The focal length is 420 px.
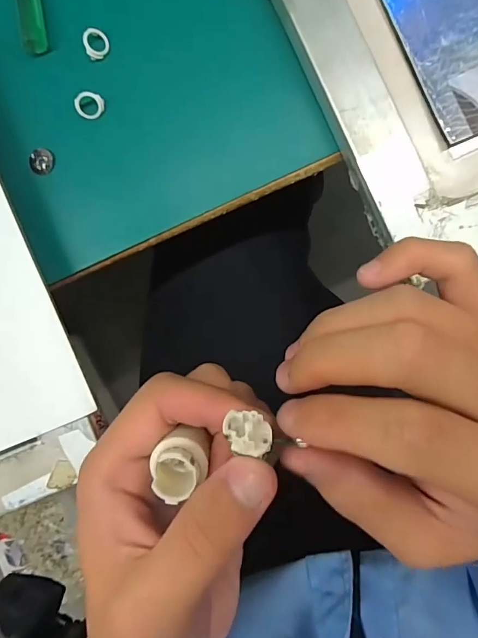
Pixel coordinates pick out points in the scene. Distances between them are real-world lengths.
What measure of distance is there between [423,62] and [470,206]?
0.09 m

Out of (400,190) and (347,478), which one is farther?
(400,190)

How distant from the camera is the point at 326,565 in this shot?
10.69 inches

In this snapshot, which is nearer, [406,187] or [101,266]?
[406,187]

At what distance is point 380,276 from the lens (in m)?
0.15

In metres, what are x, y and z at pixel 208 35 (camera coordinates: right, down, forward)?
(-0.019, -0.174, 0.245)

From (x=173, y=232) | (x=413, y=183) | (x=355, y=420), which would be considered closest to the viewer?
(x=355, y=420)

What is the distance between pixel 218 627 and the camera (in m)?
0.18

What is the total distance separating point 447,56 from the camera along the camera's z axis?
0.722ft

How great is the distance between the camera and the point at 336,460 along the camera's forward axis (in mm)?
139

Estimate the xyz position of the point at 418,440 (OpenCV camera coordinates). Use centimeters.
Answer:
(4.8, 3.2, 11.4)

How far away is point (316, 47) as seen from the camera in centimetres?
20.9

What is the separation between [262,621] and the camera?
0.812 feet

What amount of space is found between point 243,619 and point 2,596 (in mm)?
129

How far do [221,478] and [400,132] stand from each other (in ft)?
0.61

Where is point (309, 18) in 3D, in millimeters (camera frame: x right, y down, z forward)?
(37, -157, 208)

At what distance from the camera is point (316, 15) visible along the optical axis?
0.21 m

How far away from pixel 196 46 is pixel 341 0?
8.9 cm

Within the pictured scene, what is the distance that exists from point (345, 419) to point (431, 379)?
2.7 cm

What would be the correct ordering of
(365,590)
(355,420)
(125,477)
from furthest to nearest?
1. (365,590)
2. (125,477)
3. (355,420)

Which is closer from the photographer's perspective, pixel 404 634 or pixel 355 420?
pixel 355 420

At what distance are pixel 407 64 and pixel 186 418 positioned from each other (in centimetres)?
22.2

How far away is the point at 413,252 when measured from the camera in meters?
0.15
